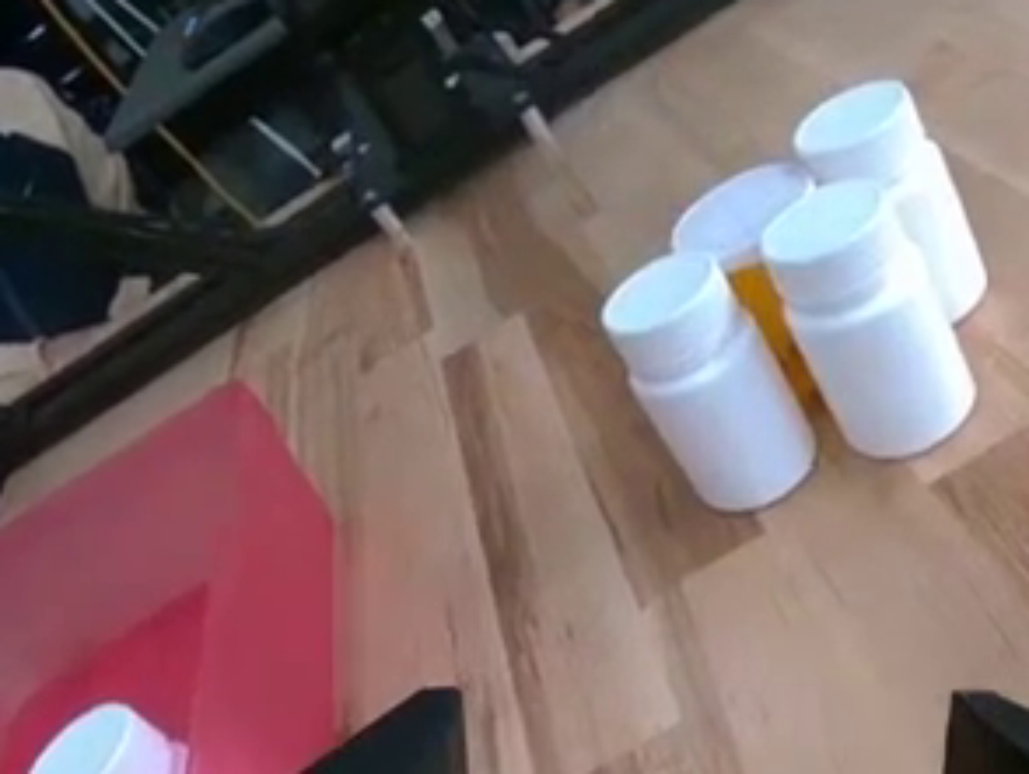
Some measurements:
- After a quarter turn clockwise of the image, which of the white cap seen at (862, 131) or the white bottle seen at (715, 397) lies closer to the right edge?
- The white cap
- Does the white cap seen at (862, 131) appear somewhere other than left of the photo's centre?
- Yes
